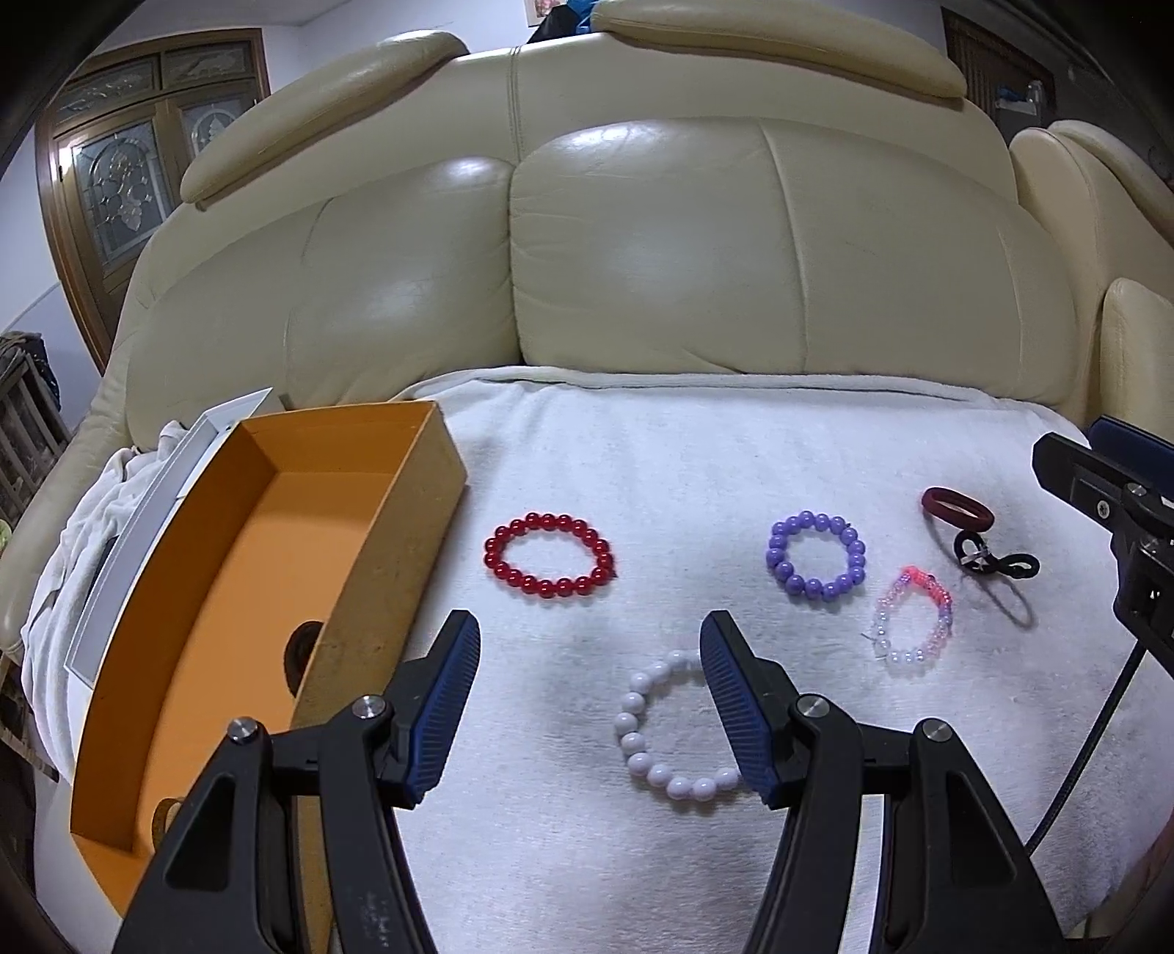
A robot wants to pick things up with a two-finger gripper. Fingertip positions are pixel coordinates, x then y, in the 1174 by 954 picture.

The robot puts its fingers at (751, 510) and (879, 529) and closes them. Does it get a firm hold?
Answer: No

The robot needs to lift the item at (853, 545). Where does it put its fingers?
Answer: [[801, 625], [837, 507]]

